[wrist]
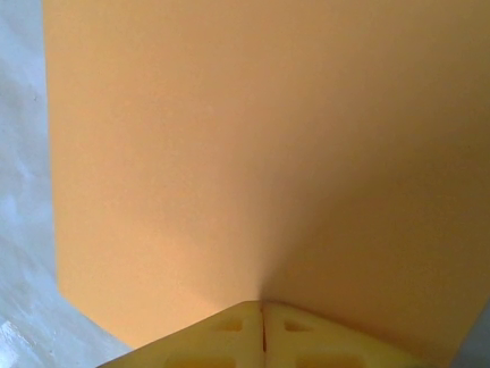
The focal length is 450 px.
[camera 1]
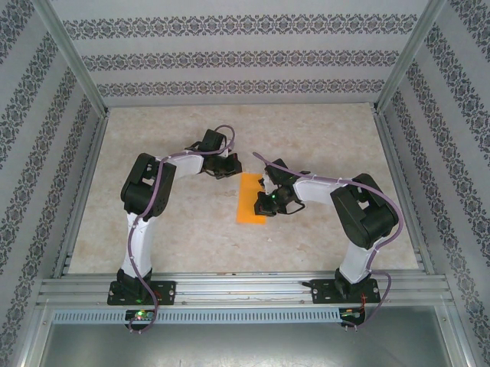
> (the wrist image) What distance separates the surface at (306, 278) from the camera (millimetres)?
Approx. 84 millimetres
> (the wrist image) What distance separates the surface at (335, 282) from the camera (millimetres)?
Approx. 80 millimetres
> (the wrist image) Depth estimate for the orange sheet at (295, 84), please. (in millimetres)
Approx. 69 millimetres
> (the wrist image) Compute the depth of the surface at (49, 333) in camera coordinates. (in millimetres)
Approx. 165 millimetres
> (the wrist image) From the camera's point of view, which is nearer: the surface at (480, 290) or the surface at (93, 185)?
The surface at (480, 290)
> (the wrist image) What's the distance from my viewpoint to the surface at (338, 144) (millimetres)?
Approx. 69 millimetres
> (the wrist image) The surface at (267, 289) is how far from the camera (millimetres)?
Approx. 90 millimetres
